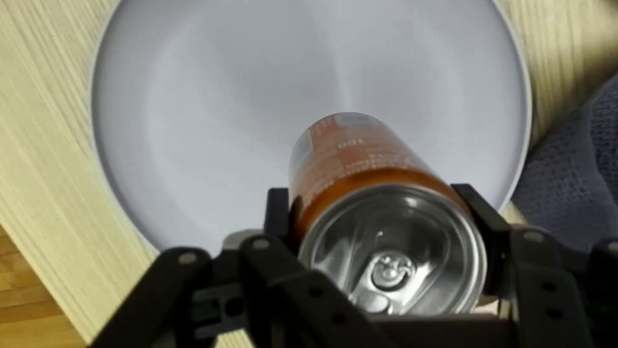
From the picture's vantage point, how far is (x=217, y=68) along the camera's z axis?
277 mm

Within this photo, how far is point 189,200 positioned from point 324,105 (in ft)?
0.381

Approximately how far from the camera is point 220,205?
0.322 metres

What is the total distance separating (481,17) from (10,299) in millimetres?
1541

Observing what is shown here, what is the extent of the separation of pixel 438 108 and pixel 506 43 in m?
0.050

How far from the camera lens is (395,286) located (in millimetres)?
142

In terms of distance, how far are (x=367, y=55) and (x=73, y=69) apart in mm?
182

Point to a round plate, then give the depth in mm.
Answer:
(242,96), 285 mm

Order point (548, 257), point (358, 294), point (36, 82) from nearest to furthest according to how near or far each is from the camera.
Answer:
point (548, 257)
point (358, 294)
point (36, 82)

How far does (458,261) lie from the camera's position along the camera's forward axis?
5.45 inches

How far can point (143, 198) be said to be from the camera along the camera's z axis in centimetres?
31.6

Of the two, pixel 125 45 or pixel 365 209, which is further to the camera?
pixel 125 45

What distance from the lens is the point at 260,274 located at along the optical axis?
0.106 metres

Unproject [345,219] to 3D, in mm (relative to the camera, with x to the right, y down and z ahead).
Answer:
(10, 13, 136)

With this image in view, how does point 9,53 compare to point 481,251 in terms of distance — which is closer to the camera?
point 481,251

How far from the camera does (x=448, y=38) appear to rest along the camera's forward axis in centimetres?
26.3

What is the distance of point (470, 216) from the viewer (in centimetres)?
14.0

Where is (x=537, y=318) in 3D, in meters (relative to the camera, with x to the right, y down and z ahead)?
(0.041, 0.026, 0.087)
